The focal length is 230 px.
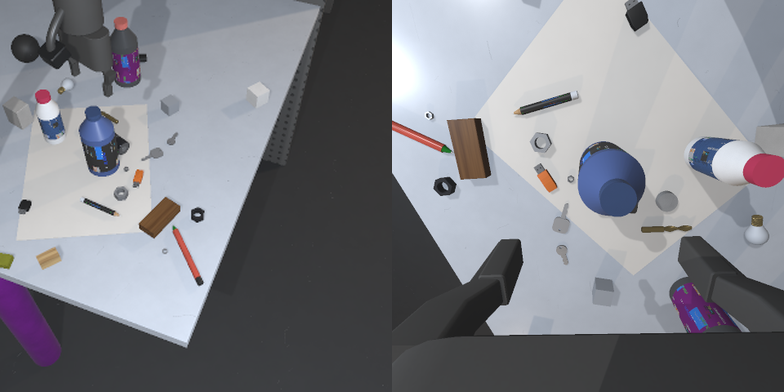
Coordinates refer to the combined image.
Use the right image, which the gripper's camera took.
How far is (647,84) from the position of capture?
30.5 centimetres

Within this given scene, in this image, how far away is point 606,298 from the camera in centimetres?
37.7

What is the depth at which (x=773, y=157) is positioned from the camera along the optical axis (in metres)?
0.211

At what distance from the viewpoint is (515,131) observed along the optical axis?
32.0cm

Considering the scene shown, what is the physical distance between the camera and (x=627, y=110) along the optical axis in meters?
0.315

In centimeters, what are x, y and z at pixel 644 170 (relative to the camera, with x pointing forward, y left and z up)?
(34.1, -8.4, 3.8)

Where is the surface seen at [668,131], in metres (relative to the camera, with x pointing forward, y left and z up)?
(0.325, -0.113, 0.091)

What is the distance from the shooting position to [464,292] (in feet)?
0.236

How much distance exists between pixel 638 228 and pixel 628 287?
0.118 metres

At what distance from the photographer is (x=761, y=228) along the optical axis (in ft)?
1.148

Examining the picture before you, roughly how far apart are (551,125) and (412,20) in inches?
8.43

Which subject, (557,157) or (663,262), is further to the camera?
(663,262)

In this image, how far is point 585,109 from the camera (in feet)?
1.027

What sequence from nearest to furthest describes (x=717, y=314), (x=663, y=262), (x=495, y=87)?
(x=495, y=87) → (x=717, y=314) → (x=663, y=262)

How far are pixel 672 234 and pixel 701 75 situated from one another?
231 mm

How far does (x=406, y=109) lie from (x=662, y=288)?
49.4cm

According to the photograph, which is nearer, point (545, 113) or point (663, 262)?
point (545, 113)
